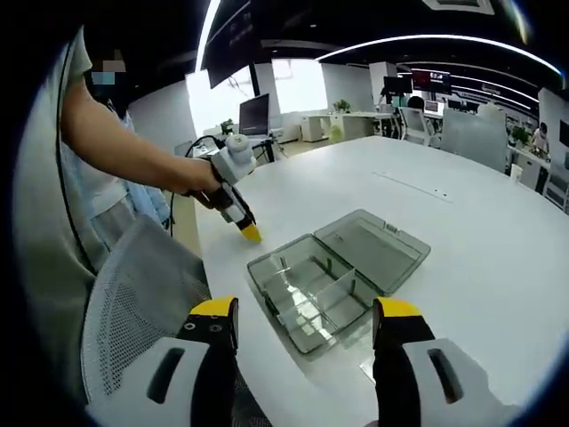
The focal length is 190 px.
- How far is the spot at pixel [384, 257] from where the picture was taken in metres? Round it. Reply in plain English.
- Approximately 0.26 m.
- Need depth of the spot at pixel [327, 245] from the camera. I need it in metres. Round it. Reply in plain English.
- Roughly 0.30 m.
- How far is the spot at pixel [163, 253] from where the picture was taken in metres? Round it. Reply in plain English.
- Looks like 0.27 m.
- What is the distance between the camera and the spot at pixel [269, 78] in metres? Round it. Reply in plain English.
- Maybe 3.77 m.
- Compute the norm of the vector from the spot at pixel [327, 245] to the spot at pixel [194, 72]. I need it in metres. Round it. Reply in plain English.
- Estimated: 4.63 m.
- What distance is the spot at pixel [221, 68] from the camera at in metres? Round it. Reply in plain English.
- Estimated at 0.74 m.
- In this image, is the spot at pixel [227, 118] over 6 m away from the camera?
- no
